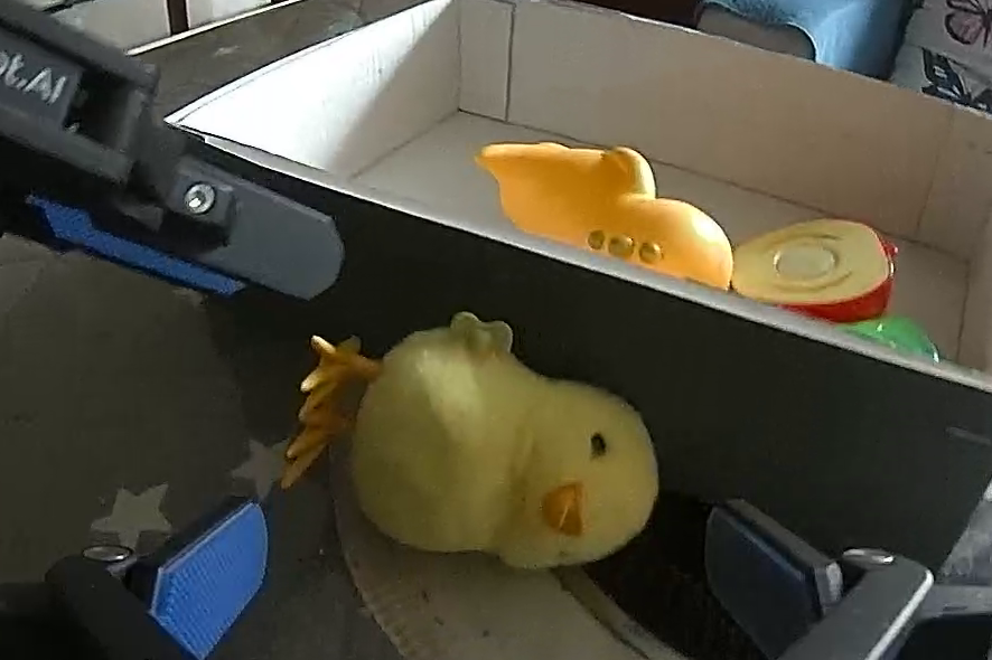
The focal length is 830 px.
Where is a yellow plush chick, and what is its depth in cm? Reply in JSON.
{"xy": [470, 451], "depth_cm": 18.5}
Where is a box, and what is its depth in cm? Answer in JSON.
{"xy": [862, 441], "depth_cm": 18.6}
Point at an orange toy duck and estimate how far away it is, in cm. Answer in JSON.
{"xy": [563, 194], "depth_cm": 28.9}
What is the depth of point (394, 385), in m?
0.197
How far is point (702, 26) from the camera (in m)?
1.264
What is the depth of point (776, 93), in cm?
34.1
